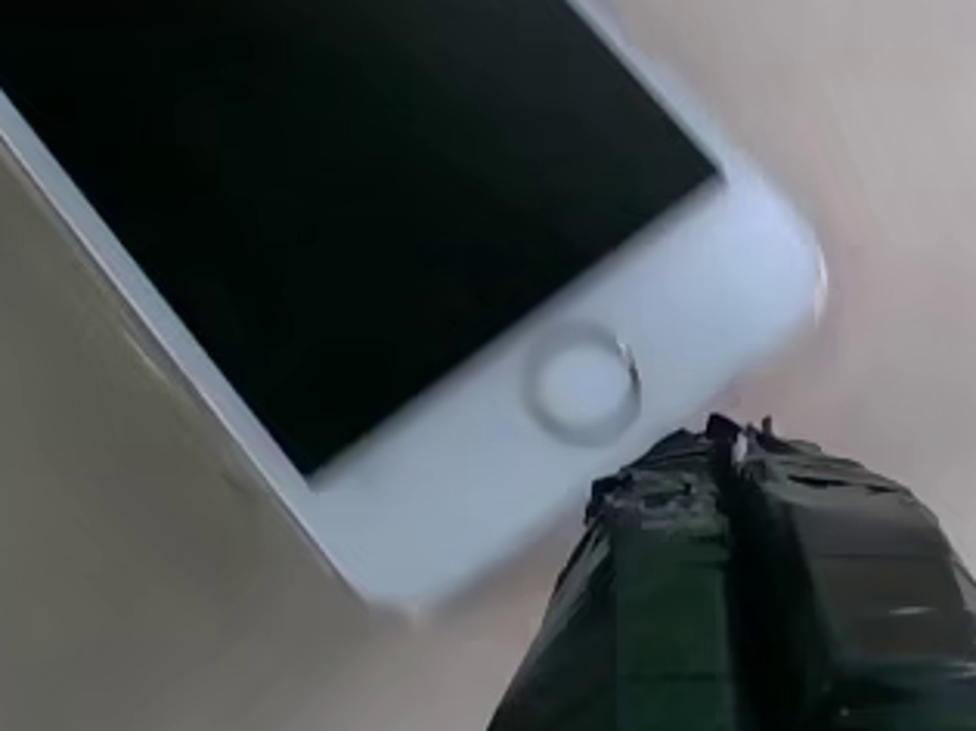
**What distance is the round home button located at [587, 391] from the camera at?**
The camera is 11.2 cm from the round home button located at [587, 391].

**What distance is the white smartphone located at [515, 277] from the camera at?**
The camera is 11.5 cm from the white smartphone located at [515, 277].

**How wide must the gripper open to fit around the round home button located at [587, 391]?**
roughly 1.0 cm

